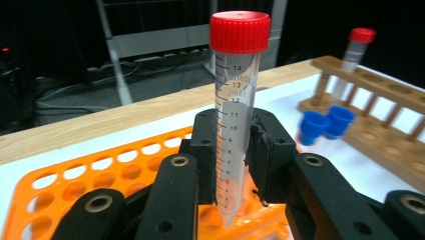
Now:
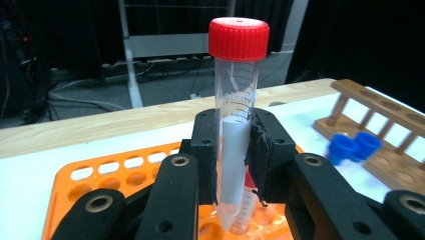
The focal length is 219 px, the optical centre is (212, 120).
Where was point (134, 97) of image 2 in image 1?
[124, 98]
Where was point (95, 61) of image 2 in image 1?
[80, 65]
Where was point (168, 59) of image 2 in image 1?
[156, 56]
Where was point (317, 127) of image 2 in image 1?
[301, 109]
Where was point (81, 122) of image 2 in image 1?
[57, 127]
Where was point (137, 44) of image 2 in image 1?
[122, 44]
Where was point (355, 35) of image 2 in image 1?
[340, 13]
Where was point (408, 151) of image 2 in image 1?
[395, 124]
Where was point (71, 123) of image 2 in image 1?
[46, 130]
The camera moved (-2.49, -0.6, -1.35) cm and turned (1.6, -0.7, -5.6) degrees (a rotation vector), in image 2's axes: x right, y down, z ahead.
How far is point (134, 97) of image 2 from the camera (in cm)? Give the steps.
Same point in image 1: (124, 98)
Lens distortion: small
Corrected for the turn = (124, 98) rotated by (-1.6, 0.7, 5.6) degrees = (130, 96)
Parallax in x = 130 - 134 = -4 px, too small to triangulate
Depth by eye ≈ 152.4 cm
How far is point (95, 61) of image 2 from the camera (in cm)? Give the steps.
Same point in image 1: (80, 65)
Lens distortion: small
Corrected for the turn = (80, 65) rotated by (-1.6, 0.7, 5.6) degrees = (90, 60)
Parallax in x = 90 - 95 = -5 px, too small to triangulate
Depth by eye ≈ 140.0 cm
